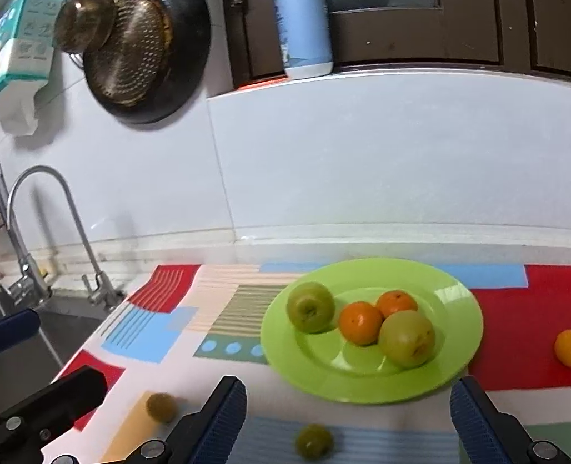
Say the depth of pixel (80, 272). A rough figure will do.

632 millimetres or so.

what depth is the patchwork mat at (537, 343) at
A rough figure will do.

249 millimetres from the camera.

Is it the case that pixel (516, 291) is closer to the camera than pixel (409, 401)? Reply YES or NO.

NO

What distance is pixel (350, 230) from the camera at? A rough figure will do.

Looks like 431 millimetres.

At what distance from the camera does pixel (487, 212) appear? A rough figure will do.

The depth is 362 millimetres.

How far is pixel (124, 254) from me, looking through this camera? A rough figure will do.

It's 572 millimetres away.

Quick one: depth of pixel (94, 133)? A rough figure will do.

I'd say 497 millimetres.

